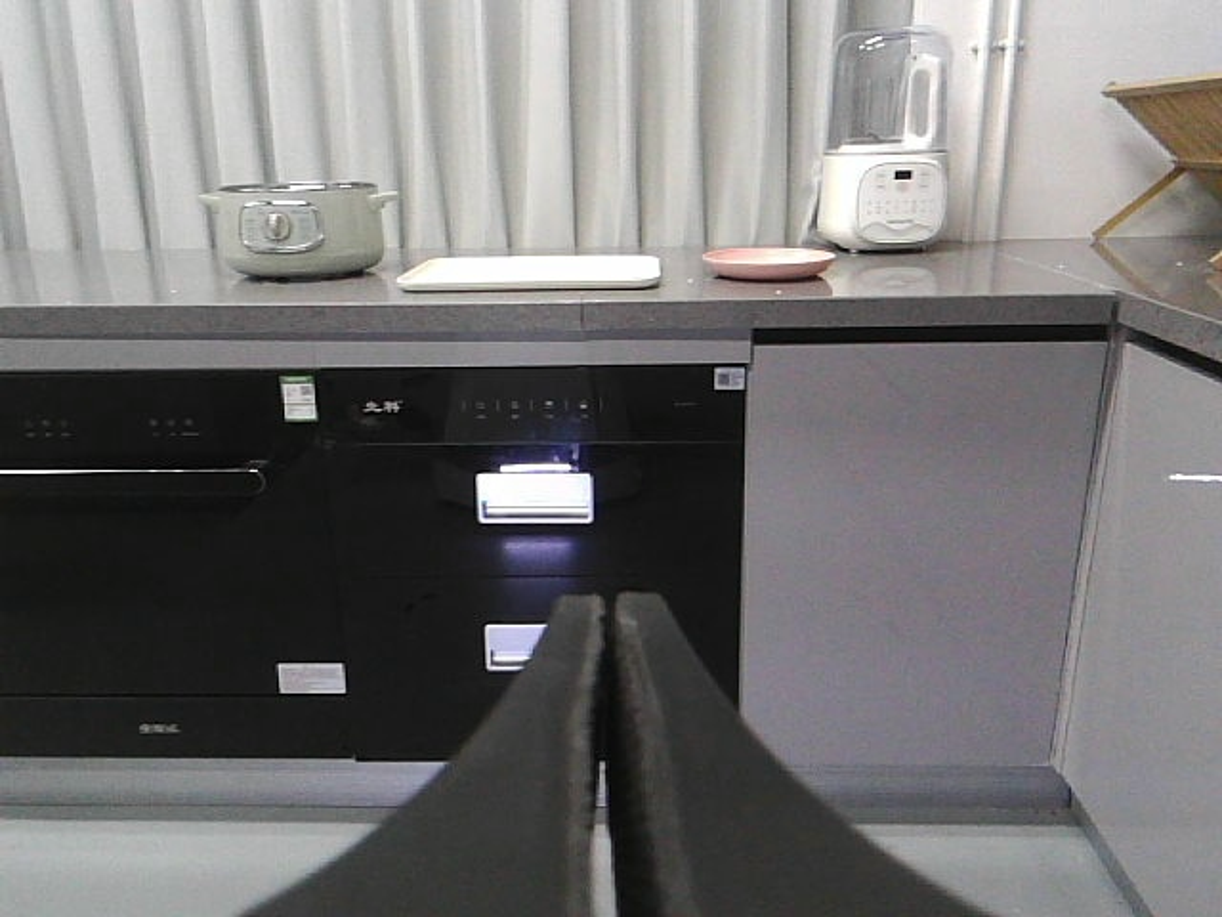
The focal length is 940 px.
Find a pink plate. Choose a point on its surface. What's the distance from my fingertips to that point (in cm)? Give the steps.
Where the fingertips would meet: pixel (610, 665), depth ≈ 12.0 cm
Pink plate: pixel (732, 262), depth ≈ 134.7 cm
Forward = object depth - fingertip depth = 134.7 - 12.0 = 122.7 cm
Right of the fingertips ≈ 17.5 cm
Down from the fingertips ≈ -26.9 cm
Straight-line distance = √(forward² + right² + down²) = √(122.7² + 17.5² + (-26.9)²) = 126.8 cm
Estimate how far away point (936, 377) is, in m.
1.244
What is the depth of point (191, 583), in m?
1.378
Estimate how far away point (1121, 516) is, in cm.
121.3
